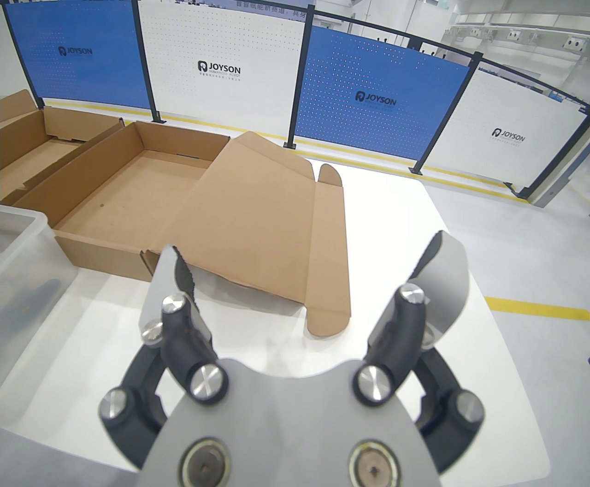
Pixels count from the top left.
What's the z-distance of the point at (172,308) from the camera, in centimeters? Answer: About 7.9 cm.
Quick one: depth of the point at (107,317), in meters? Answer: Looks like 0.249 m.
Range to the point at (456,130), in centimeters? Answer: Depth: 216.6 cm.
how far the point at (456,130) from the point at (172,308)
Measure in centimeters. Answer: It's about 290.6 cm.
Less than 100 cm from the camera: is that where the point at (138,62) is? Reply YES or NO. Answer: NO
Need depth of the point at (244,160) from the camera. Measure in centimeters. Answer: 42.7 cm from the camera.
